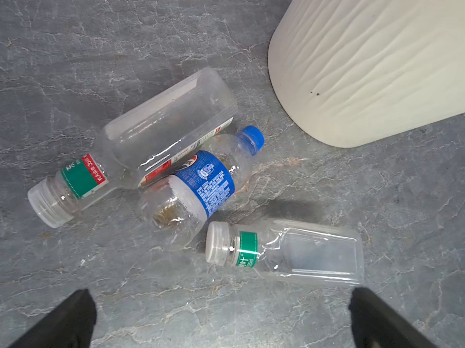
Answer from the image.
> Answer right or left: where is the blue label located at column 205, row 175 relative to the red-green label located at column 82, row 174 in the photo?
right
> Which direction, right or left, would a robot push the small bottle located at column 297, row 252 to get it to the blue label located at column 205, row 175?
left
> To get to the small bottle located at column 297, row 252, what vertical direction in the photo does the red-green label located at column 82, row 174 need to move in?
down
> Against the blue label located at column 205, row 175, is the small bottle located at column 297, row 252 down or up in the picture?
down
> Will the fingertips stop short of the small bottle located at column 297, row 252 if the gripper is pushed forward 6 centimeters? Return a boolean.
true
